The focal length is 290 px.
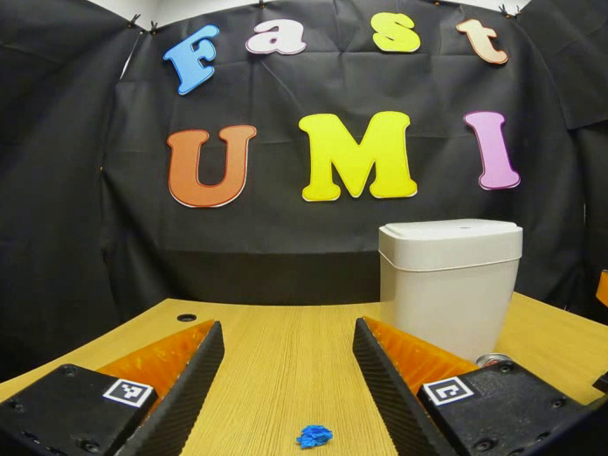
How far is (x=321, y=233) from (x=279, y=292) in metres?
0.21

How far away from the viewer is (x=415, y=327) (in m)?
0.28

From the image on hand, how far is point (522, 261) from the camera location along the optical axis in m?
0.69

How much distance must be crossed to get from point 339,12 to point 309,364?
1.22 metres

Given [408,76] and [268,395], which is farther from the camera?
[408,76]

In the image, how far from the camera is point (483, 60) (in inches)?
26.60

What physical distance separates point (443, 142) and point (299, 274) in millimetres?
594

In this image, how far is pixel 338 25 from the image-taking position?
745 mm

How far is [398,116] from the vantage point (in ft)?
2.41

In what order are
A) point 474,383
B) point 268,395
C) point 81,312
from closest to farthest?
point 474,383
point 268,395
point 81,312

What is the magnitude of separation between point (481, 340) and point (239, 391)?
1.082 ft

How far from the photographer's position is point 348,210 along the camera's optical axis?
2.384 ft

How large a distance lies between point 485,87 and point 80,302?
152.4 centimetres

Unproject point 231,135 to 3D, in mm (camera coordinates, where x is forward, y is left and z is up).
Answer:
(751, 212, 303)

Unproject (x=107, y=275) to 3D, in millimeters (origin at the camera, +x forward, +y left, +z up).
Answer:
(726, 629, -189)

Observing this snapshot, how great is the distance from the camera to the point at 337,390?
13.13 inches

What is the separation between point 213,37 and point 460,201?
104.0 cm

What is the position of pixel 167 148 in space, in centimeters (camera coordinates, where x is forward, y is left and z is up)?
(74.7, 41.8, 26.8)

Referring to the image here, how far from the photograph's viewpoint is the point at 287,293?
0.72m

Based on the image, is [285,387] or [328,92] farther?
[328,92]

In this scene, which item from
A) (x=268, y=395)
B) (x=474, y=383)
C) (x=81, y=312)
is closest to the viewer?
(x=474, y=383)

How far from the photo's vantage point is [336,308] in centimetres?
65.7

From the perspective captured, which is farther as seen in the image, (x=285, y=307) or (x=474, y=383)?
(x=285, y=307)
